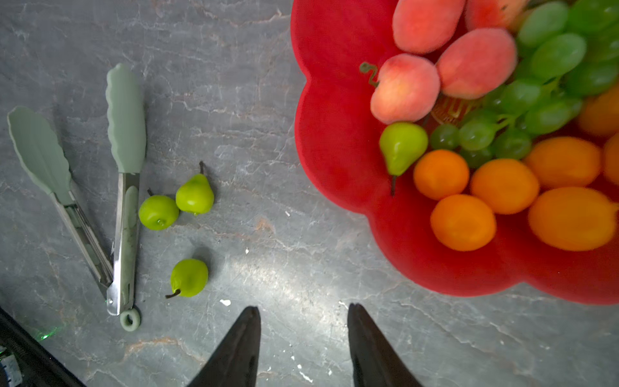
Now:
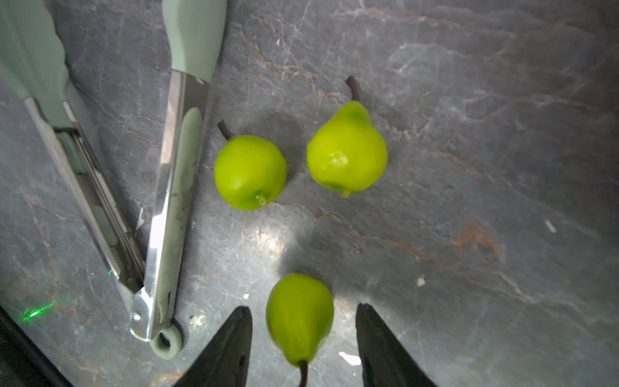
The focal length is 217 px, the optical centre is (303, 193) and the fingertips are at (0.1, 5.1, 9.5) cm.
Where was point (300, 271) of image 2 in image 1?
[195, 258]
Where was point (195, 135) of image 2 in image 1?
[134, 198]
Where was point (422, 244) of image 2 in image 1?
[243, 232]
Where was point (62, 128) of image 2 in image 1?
[68, 205]
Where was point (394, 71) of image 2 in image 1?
[217, 157]
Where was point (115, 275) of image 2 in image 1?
[98, 282]
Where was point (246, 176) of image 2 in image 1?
[153, 213]
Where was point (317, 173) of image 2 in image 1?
[182, 208]
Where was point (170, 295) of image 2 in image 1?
[129, 286]
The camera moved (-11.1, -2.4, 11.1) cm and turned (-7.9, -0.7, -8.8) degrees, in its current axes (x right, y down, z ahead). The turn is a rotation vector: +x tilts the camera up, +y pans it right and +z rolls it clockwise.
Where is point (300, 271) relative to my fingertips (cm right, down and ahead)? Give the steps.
In image 1: (195, 258)
Lens distortion: small
Without the rotation = (195, 258) rotated by (7.9, 0.7, 8.8) degrees = (195, 210)
Parallax in x = 195 - 300 = -105 px
Pixels from centre = 195 - 303 = -108 px
Depth = (focal length * move right - pixels from centre * move ahead) / parallax = (217 * (-11.1) - (-108) * 11.1) / (-105) = (-2408.7 - (-1198.8)) / (-105) = -1209.9 / (-105) = 11.5 cm
Right of the camera ≈ -0.2 cm
Down from the camera ≈ 3.9 cm
Offset = (right, down, depth) - fingertips = (-0.2, 3.9, 11.5) - (0.1, 5.1, 9.5) = (-0.3, -1.2, 2.0) cm
Between the fingers? no
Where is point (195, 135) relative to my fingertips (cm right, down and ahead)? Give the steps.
In image 1: (134, 198)
Lens distortion: small
Without the rotation = (134, 198) rotated by (7.9, 0.7, 8.8) degrees = (139, 142)
Parallax in x = 139 - 195 = -56 px
Pixels from centre = 139 - 303 = -164 px
Depth = (focal length * move right - pixels from centre * move ahead) / parallax = (217 * (-11.1) - (-164) * 11.1) / (-56) = (-2408.7 - (-1820.4)) / (-56) = -588.3 / (-56) = 10.5 cm
Right of the camera ≈ -5.2 cm
Down from the camera ≈ -2.6 cm
Offset = (right, down, depth) - fingertips = (-5.2, -2.6, 10.5) - (0.1, 5.1, 9.5) = (-5.3, -7.7, 1.0) cm
Between the fingers? no
